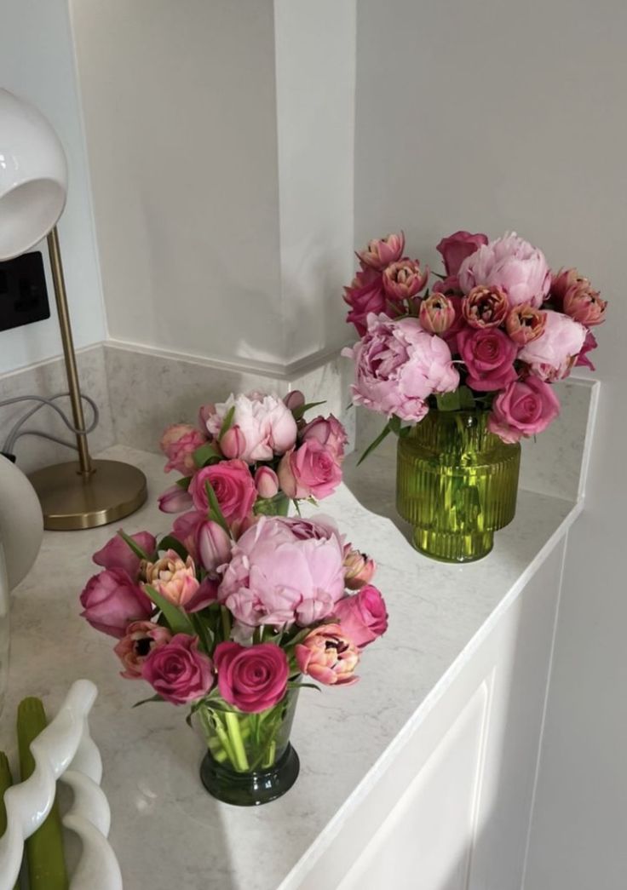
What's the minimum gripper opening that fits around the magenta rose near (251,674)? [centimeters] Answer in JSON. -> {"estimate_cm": 6.6}
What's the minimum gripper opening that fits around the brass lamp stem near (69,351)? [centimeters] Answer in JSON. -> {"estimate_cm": 1.2}
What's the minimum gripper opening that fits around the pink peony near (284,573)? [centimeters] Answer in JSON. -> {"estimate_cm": 11.4}
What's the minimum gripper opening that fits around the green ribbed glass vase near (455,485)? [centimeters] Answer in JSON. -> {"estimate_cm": 14.8}
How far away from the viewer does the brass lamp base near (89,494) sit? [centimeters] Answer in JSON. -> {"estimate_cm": 169.1}
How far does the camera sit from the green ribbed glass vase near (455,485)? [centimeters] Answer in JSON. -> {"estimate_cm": 150.1}
